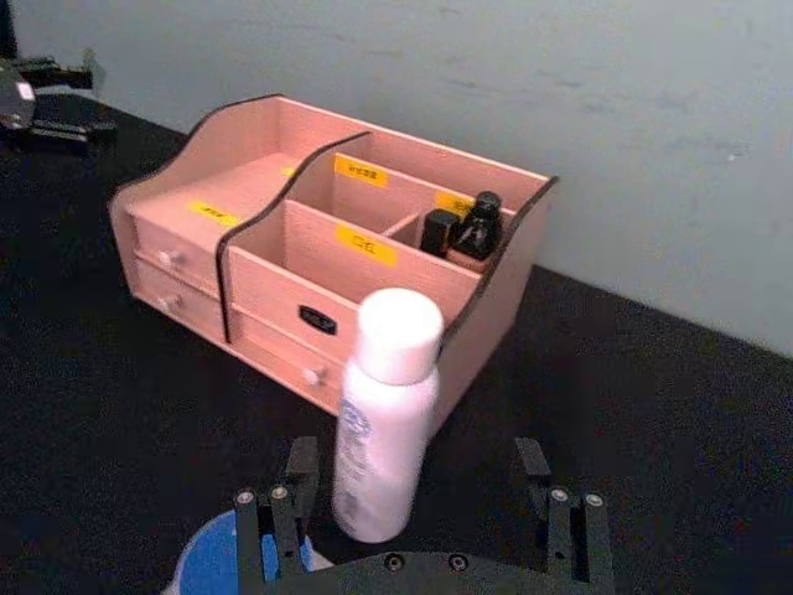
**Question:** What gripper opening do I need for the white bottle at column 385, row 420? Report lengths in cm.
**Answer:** It measures about 4.2 cm.

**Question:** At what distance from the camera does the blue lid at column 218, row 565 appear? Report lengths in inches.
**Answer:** It's 8.0 in away.

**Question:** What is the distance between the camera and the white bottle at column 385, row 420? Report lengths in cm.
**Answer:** Depth: 20.5 cm.

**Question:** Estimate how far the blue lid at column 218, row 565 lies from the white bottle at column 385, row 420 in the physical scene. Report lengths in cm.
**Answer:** Estimated: 9.3 cm.

